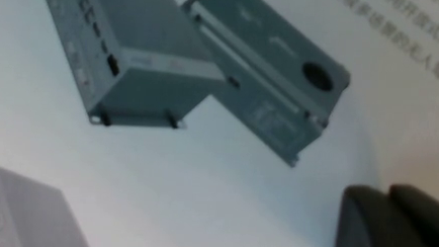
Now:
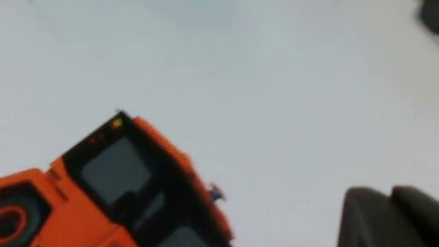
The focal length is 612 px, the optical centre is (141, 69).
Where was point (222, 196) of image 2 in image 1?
out of view
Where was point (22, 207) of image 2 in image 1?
out of view
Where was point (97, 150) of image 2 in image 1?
out of view
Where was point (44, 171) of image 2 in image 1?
out of view
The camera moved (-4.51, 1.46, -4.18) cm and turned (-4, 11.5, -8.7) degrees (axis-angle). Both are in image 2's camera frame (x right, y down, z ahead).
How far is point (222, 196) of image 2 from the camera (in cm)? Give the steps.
Match in image 1: out of view, so can't triangulate
Estimated depth ≈ 17.8 cm
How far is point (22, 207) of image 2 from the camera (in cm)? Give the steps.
Match in image 1: out of view, so can't triangulate
Estimated depth ≈ 18.0 cm
